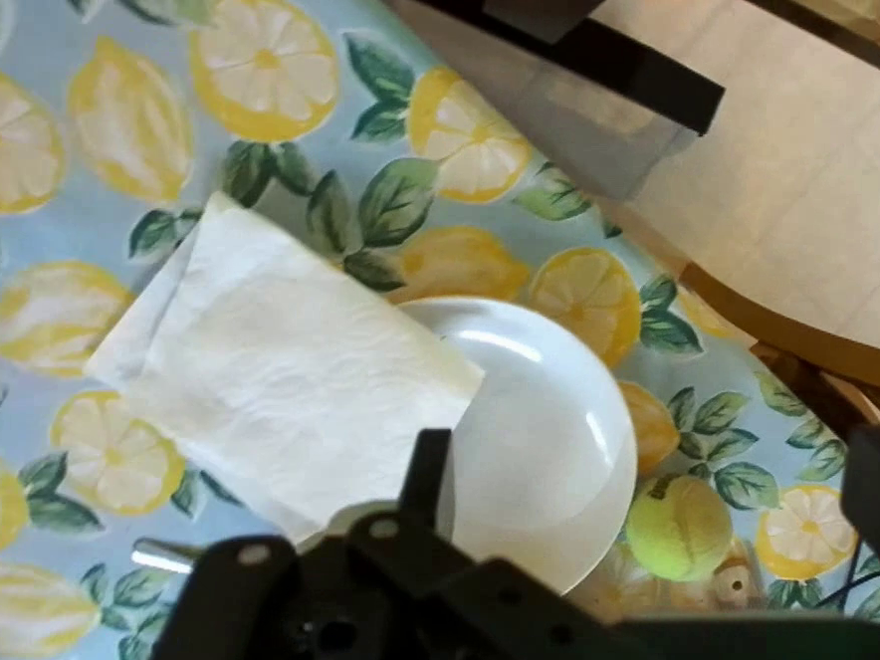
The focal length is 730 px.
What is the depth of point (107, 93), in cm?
38.2
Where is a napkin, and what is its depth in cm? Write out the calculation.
Location: (292, 369)
Endpoints: (211, 473), (357, 282)
Span in pixels = sqrt((357 - 211)**2 + (473 - 282)**2) = 240 px
Actual span ~ 14.2 cm
Distance = focal length * actual span / span in pixels = 730 * 14.2 / 240 = 43.2 cm
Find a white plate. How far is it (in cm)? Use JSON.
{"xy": [541, 448], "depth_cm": 45.9}
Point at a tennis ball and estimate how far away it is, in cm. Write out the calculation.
Location: (679, 528)
Endpoints: (640, 491), (717, 567)
Span in pixels = sqrt((717 - 640)**2 + (567 - 491)**2) = 108 px
Actual span ~ 6.7 cm
Distance = focal length * actual span / span in pixels = 730 * 6.7 / 108 = 45.3 cm
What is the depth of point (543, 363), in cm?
43.6
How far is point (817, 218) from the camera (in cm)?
121.6
